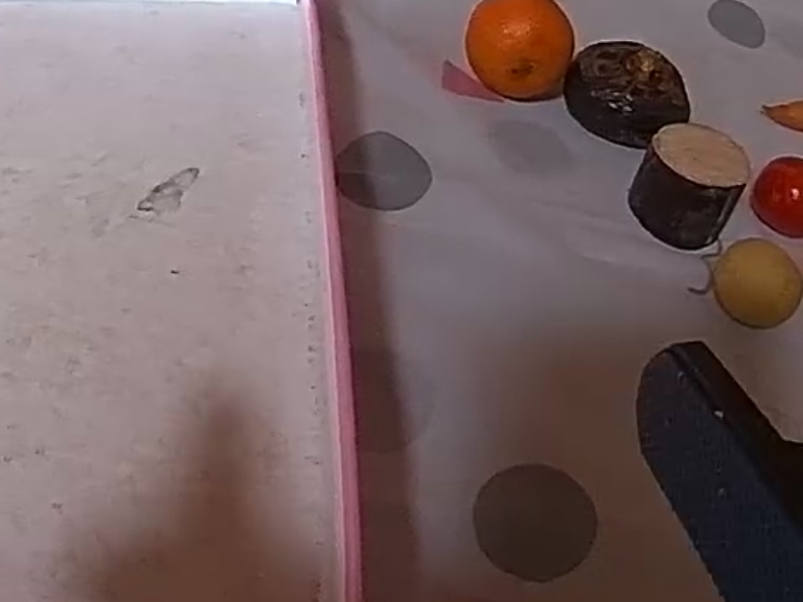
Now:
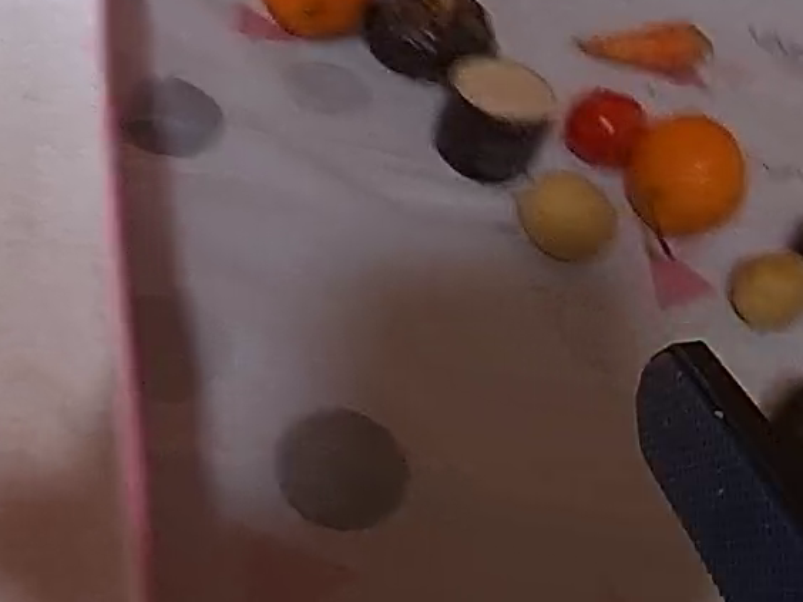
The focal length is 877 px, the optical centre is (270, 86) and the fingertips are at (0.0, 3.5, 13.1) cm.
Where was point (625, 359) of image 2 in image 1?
out of view
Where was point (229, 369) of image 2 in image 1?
[436, 421]
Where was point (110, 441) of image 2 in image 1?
[316, 486]
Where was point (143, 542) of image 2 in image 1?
[349, 586]
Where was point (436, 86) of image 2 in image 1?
[635, 149]
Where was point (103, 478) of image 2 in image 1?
[305, 522]
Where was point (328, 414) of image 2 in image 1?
[523, 468]
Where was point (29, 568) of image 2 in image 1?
out of view
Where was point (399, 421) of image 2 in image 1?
[590, 478]
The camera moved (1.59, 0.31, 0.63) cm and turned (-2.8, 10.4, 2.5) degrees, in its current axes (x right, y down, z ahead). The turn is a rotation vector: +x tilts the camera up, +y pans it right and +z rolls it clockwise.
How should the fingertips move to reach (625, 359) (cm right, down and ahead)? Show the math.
Same point in image 1: out of view, so can't triangulate
Depth ≈ 22.1 cm
Right of the camera ≈ 9.9 cm
Down from the camera ≈ 7.6 cm
From the fingertips = (right, down, depth) - fingertips = (9.9, 7.6, 22.1) - (0.0, 3.5, 13.1) = (9.9, 4.1, 9.0) cm
Between the fingers? no
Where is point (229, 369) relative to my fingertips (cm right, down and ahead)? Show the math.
Same point in image 1: (436, 421)
Lens distortion: too large to triangulate
Depth ≈ 20.2 cm
Right of the camera ≈ -1.0 cm
Down from the camera ≈ 6.8 cm
From the fingertips = (right, down, depth) - fingertips = (-1.0, 6.8, 20.2) - (0.0, 3.5, 13.1) = (-1.0, 3.3, 7.1) cm
Between the fingers? no
